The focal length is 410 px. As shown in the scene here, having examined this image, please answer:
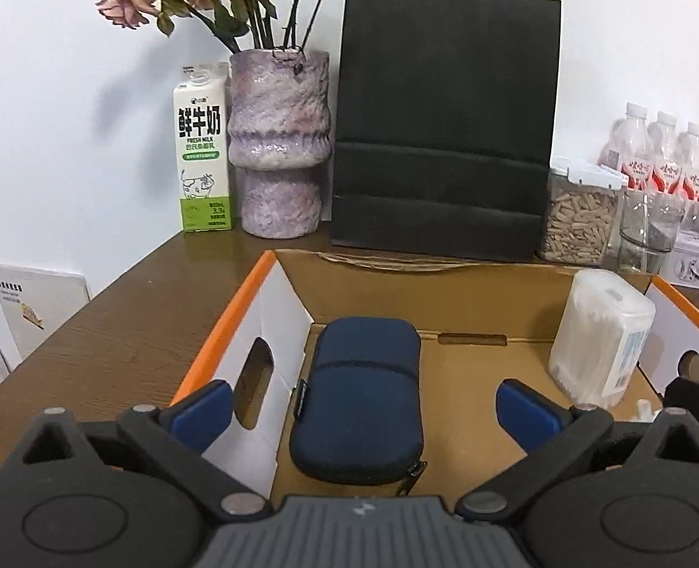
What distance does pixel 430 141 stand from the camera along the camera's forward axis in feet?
1.50

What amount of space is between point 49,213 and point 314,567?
3.179 feet

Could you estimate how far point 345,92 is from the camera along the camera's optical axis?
44.9cm

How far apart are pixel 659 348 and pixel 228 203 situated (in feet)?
1.77

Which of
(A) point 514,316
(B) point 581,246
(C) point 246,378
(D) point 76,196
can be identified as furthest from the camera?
(D) point 76,196

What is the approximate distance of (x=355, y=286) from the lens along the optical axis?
325mm

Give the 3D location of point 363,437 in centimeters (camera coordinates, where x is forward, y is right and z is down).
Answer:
(20.4, 0.7, 7.9)

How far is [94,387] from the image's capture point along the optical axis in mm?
268

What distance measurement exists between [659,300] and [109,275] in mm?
913

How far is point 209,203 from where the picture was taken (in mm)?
551

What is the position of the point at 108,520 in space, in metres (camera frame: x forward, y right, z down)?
(0.048, -0.038, 0.036)

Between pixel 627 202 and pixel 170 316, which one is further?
pixel 627 202

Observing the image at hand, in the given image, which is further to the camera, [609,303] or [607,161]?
[607,161]

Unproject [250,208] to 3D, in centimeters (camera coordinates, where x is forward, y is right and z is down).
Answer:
(53.5, -13.2, -10.1)

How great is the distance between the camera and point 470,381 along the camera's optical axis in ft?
0.95

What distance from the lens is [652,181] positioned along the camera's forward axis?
47.0 centimetres

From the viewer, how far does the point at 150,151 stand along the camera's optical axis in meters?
0.64

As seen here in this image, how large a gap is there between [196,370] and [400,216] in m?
0.36

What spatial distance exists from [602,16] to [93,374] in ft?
2.46

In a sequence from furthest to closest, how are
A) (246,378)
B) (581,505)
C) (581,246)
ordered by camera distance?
(581,246) > (246,378) > (581,505)

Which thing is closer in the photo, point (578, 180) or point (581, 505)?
point (581, 505)

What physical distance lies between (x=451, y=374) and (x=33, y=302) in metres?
1.06

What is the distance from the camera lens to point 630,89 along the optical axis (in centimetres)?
46.3
